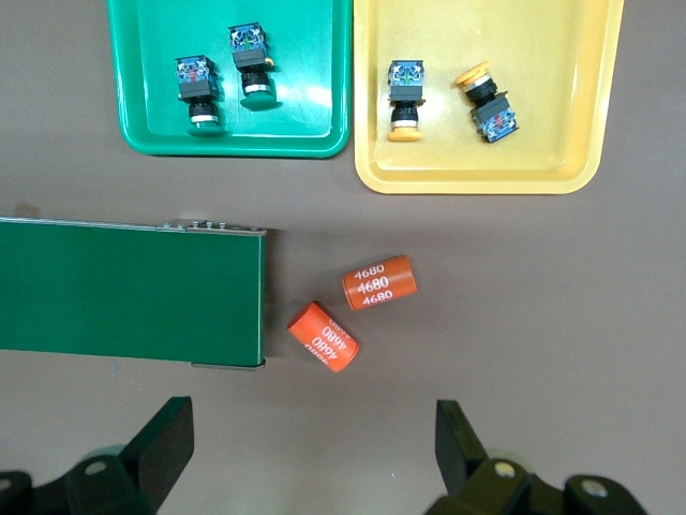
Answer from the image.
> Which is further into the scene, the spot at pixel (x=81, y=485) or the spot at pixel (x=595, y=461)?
The spot at pixel (x=595, y=461).
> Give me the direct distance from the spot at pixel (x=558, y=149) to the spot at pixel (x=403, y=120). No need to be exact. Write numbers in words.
Eighteen centimetres.
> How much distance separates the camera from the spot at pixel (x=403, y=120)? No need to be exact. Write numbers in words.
Forty-four centimetres.
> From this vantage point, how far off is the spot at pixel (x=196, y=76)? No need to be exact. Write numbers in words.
Forty-three centimetres.
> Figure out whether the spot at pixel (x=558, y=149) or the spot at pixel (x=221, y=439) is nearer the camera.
The spot at pixel (x=558, y=149).
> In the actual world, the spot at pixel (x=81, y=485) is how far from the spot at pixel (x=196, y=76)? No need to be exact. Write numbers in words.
Forty-three centimetres.
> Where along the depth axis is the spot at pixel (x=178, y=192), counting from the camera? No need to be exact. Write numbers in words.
Forty-nine centimetres.
